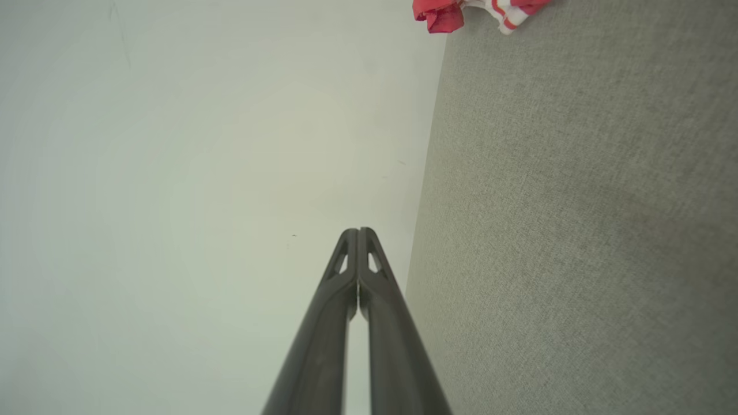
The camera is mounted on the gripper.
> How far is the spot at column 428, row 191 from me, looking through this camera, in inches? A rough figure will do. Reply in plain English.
The spot at column 428, row 191 appears at a camera distance of 16 in.
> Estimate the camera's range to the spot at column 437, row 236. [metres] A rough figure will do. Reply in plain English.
Along the camera's viewing axis, the spot at column 437, row 236 is 0.35 m out.
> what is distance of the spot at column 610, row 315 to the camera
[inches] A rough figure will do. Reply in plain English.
In this image, the depth of the spot at column 610, row 315 is roughly 5 in.
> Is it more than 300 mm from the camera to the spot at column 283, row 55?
yep
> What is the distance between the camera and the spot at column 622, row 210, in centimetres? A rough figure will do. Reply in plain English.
From the lens, the spot at column 622, row 210 is about 13 cm away.
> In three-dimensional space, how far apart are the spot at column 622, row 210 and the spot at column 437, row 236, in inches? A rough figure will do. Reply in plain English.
The Euclidean distance from the spot at column 622, row 210 to the spot at column 437, row 236 measures 9 in.
